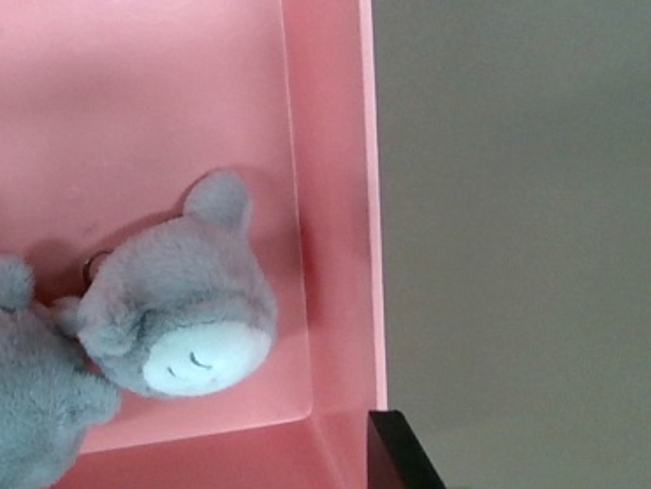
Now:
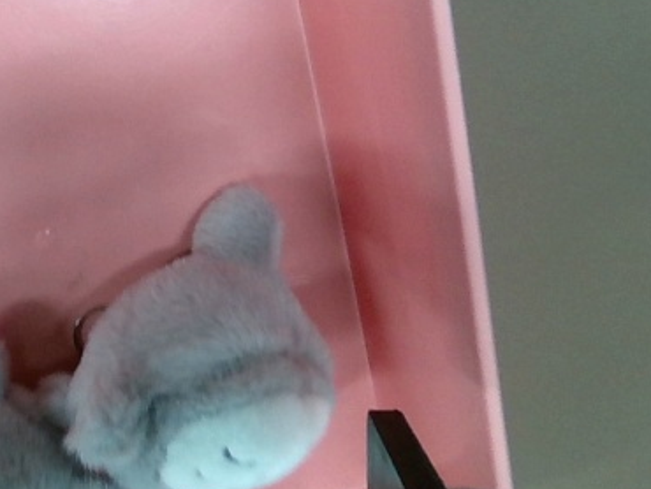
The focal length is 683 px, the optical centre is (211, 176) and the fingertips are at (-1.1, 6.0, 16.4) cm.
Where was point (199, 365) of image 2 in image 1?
[180, 292]
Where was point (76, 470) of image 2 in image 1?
[77, 367]
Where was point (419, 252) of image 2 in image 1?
[347, 239]
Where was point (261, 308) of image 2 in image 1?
[229, 260]
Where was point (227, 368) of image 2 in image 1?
[200, 296]
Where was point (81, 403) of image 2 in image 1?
[92, 311]
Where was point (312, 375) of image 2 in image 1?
[260, 314]
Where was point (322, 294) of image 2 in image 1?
[277, 260]
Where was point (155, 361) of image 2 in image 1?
[150, 286]
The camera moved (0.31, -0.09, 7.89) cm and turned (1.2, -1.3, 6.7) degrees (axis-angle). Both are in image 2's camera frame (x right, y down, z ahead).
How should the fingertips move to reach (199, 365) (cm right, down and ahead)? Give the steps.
In image 1: (180, 292)
Lens distortion: small
With the camera's turn undone = (180, 292) rotated by (-1.2, 1.3, -6.7) degrees = (210, 309)
Parallax in y = 309 − 365 = -56 px
Pixels from centre = 309 − 176 = 133 px
Depth = (focal length × move down − pixels from centre × move ahead) / parallax = (683 × (-0.09) − 133 × 7.89) / (-56) = (-61.47 − 1049.37) / (-56) = -1110.84 / (-56) = 19.8 cm
Right of the camera = (x − centre x) × depth / focal length = (199 − 211) × 19.8 / 683 = -0.3 cm
Down from the camera = (y − centre y) × depth / focal length = (365 − 176) × 19.8 / 683 = 5.5 cm
From the fingertips = (right, down, depth) − fingertips = (-0.3, 5.5, 19.8) − (-1.1, 6.0, 16.4) = (0.8, -0.5, 3.4) cm
Between the fingers? no
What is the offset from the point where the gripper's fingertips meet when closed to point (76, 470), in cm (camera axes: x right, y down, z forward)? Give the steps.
In image 1: (77, 367)
Lens distortion: small
With the camera's turn undone = (77, 367) rotated by (-1.2, 1.3, -6.7) degrees = (116, 395)
Parallax in y = 395 − 470 = -75 px
Pixels from centre = 395 − 176 = 219 px
Depth = (focal length × move down − pixels from centre × move ahead) / parallax = (683 × (-0.09) − 219 × 7.89) / (-75) = (-61.47 − 1727.91) / (-75) = -1789.38 / (-75) = 23.9 cm
Right of the camera = (x − centre x) × depth / focal length = (76 − 211) × 23.9 / 683 = -4.7 cm
Down from the camera = (y − centre y) × depth / focal length = (470 − 176) × 23.9 / 683 = 10.3 cm
From the fingertips = (right, down, depth) − fingertips = (-4.7, 10.3, 23.9) − (-1.1, 6.0, 16.4) = (-3.6, 4.3, 7.5) cm
Between the fingers? no
